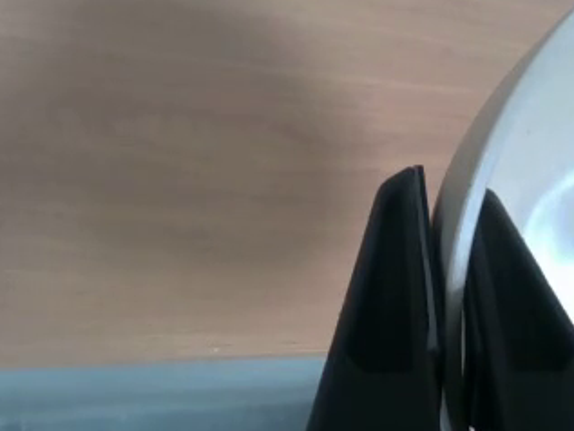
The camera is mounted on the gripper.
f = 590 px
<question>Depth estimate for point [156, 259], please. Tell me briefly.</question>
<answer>26.6 cm.</answer>
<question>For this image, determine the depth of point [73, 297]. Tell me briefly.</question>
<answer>I'd estimate 25.4 cm.</answer>
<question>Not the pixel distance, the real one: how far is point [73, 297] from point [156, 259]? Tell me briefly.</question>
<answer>Roughly 3.5 cm in a straight line.</answer>
